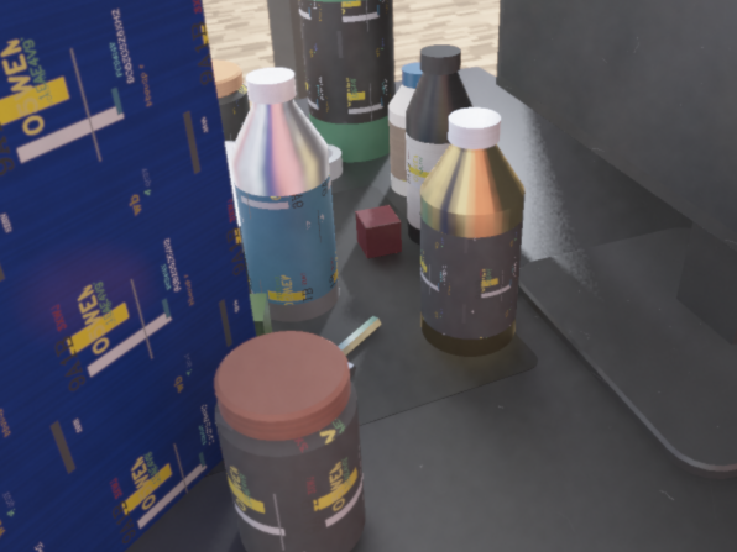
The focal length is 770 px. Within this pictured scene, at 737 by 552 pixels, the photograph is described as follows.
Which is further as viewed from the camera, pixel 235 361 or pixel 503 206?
pixel 503 206

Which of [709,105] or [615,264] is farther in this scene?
[615,264]

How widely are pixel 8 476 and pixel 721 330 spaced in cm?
41.8

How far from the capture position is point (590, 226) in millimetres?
635

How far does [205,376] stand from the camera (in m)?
0.403

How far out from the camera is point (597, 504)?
401 millimetres

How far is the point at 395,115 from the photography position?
657 mm

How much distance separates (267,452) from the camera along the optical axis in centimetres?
32.4

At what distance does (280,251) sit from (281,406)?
8.07 inches

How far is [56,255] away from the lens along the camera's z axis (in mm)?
303

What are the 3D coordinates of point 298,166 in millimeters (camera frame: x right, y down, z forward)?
(-44, -69, 481)

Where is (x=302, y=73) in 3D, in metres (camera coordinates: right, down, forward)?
(-0.202, -0.618, 2.326)

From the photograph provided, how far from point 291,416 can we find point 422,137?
1.005 ft

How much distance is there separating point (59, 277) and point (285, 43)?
2175 millimetres

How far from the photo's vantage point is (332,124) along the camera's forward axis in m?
0.740

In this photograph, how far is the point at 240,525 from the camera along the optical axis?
0.371m

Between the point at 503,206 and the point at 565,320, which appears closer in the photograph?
the point at 503,206
